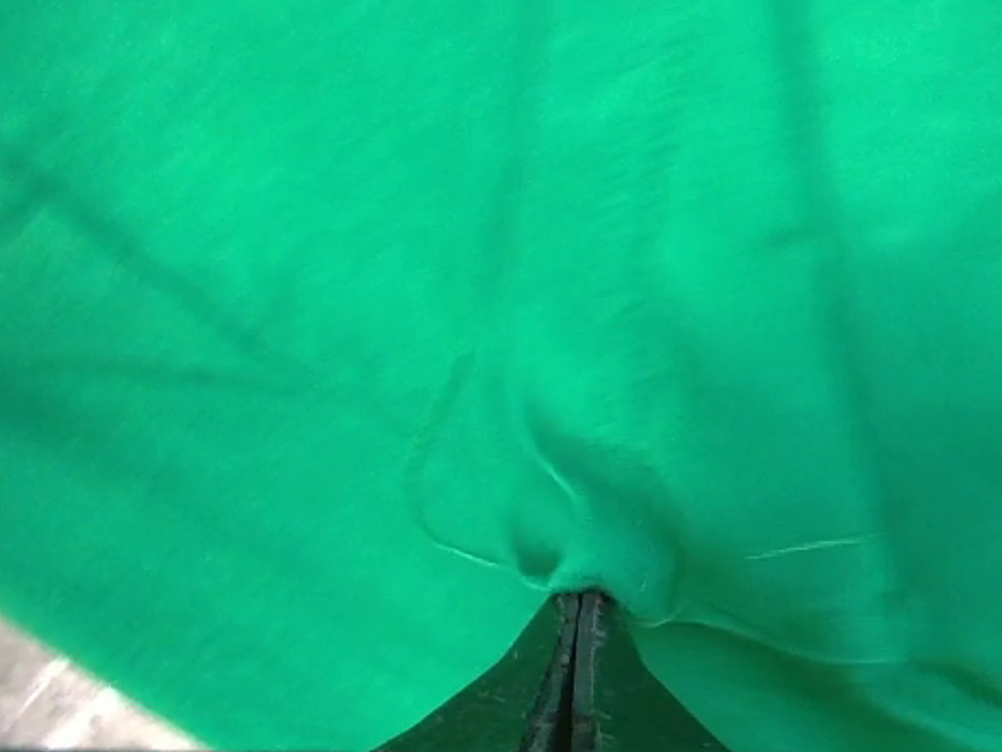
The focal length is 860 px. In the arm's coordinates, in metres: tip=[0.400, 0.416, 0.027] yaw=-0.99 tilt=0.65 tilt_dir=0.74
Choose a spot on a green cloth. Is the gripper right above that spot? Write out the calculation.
Green cloth: pixel (840, 322)
Going straight down, the gripper lands at: (586, 599)
Error right in the image ≈ 0.041 m
Error up in the image ≈ 0.048 m
Image right, in the arm's axes = (cos(yaw), sin(yaw)) = (cos(-0.99), sin(-0.99)) = (0.549, -0.836)
Image up, in the arm's axes = (-sin(yaw), cos(yaw)) = (0.836, 0.549)
Move = error right · image right + error up · image up = 0.041 · (0.549, -0.836) + 0.048 · (0.836, 0.549) = (0.063, -0.008) m
Target = tip + move = (0.400, 0.416) + (0.063, -0.008) = (0.463, 0.408) m
Length of the move = √(0.063² + (-0.008)²) = 0.064 m
Lined up (within 0.02 m)? 0.064 ≥ 0.02, so no
